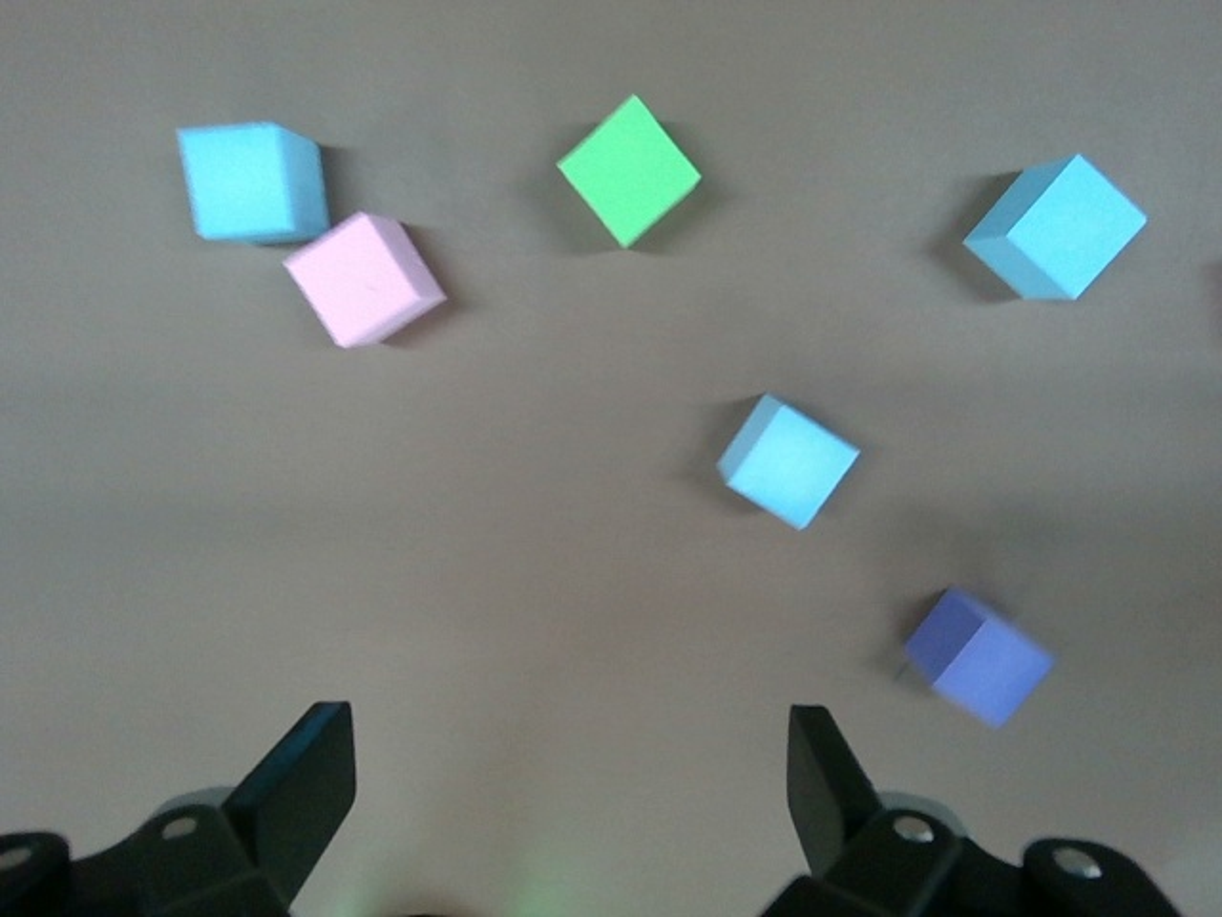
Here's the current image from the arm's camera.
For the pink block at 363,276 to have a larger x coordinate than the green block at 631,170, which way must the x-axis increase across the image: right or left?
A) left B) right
A
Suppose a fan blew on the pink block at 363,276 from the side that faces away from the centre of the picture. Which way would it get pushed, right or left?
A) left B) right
B
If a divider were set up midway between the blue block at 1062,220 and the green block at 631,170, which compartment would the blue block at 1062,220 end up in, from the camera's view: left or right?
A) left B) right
B
